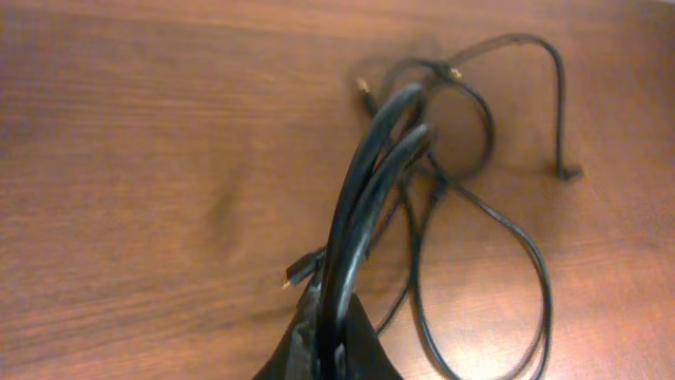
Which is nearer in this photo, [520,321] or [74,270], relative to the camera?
[74,270]

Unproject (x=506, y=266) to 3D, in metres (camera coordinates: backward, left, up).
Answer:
(-0.355, -0.175, -0.079)

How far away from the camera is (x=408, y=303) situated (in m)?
0.311

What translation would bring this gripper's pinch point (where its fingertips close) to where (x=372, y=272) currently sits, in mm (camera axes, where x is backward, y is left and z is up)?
(-214, -32, -41)

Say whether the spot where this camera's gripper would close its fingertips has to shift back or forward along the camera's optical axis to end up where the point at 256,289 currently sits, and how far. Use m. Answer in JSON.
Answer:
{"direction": "forward", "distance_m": 0.181}

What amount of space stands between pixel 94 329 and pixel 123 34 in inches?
9.68

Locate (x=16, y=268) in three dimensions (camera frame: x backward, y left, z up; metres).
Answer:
(-0.233, 0.221, -0.054)

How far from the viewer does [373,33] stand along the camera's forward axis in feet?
1.276

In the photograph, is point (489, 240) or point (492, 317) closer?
point (492, 317)

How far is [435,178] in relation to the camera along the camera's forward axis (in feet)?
1.175

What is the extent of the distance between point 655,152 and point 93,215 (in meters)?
0.684

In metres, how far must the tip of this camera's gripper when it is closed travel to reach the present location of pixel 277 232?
0.205

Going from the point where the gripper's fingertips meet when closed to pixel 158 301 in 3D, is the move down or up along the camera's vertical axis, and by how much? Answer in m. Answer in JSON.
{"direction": "down", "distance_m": 0.049}

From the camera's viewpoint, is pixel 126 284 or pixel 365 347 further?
pixel 126 284

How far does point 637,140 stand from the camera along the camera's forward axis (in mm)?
480

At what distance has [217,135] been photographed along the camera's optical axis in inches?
11.88

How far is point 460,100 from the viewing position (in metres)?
0.400

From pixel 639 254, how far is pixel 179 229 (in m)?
0.522

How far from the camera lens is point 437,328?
313 mm

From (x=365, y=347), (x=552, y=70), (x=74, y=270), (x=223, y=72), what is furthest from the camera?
(x=552, y=70)

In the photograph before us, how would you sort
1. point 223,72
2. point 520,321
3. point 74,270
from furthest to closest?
point 520,321
point 223,72
point 74,270

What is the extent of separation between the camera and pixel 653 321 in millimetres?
395

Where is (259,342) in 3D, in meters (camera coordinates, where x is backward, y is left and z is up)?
(-0.266, 0.061, -0.118)

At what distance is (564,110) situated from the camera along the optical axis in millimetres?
451

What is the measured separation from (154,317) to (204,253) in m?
0.056

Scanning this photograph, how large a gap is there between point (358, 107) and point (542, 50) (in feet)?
1.014

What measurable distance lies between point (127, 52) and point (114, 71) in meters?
0.022
